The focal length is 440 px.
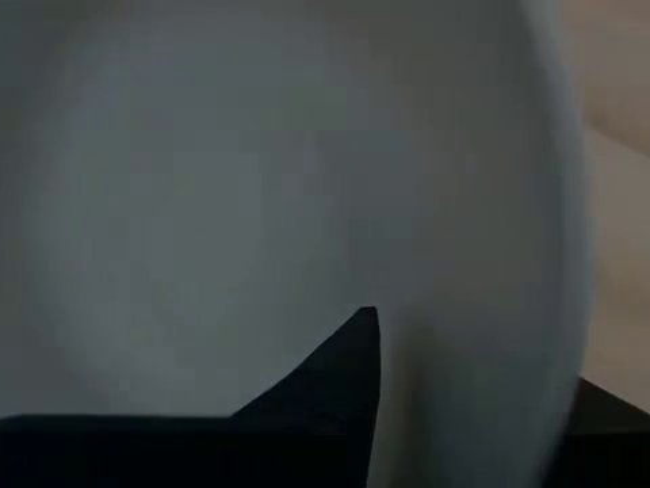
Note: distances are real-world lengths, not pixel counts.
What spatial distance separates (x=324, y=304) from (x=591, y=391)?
0.076 meters

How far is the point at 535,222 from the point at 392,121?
4.5 cm

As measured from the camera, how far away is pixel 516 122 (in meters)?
0.101

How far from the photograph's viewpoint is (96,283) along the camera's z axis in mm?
147

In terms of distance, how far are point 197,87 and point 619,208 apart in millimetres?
121

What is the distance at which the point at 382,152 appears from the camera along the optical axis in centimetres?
11.7

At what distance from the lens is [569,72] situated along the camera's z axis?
105 millimetres

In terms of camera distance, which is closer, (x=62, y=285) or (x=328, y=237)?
(x=328, y=237)

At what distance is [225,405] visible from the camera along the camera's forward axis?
5.28 inches

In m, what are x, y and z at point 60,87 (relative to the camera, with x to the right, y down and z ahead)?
(-0.080, -0.048, 0.142)

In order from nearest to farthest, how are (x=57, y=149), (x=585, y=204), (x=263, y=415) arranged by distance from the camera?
(x=263, y=415) < (x=585, y=204) < (x=57, y=149)

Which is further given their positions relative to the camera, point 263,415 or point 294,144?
point 294,144

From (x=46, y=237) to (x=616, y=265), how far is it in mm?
169

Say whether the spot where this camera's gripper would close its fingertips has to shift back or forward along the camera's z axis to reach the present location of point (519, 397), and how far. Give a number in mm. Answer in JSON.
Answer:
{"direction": "back", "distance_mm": 41}

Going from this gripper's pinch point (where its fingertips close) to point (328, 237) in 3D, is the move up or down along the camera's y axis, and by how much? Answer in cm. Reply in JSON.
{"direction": "up", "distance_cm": 2.1}

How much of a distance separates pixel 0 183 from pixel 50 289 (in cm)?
3.6

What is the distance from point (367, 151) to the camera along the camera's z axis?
0.119 m

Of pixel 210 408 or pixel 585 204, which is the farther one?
pixel 210 408

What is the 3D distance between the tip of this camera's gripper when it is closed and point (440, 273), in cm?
1.4

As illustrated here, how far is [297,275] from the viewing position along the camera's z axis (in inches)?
5.06

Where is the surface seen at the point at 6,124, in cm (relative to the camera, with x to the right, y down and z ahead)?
(-9.7, -3.7, 14.5)

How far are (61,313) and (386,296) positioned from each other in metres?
0.104

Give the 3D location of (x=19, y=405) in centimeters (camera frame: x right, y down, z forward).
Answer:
(-8.8, 4.7, 13.7)

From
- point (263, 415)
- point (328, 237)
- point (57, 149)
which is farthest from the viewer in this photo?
point (57, 149)

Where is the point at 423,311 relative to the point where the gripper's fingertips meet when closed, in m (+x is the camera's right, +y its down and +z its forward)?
(0.003, -0.002, 0.004)

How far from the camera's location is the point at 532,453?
2.41 inches

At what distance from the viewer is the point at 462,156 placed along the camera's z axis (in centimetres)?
10.6
